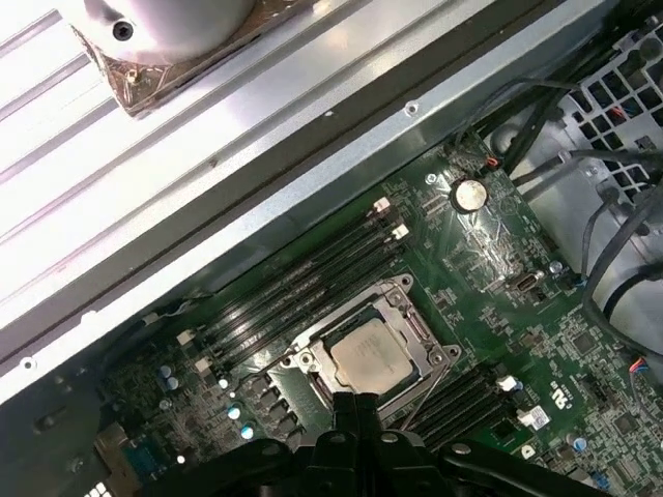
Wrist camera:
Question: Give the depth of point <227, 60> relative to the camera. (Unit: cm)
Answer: Somewhere near 30 cm.

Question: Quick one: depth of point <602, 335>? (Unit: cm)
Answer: 27 cm, roughly.

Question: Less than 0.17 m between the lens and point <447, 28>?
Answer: no

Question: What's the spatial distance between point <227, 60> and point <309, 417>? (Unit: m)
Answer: Just about 0.26 m.

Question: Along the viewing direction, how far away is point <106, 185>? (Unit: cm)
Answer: The camera is 30 cm from point <106, 185>.

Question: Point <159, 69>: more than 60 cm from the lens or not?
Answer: no

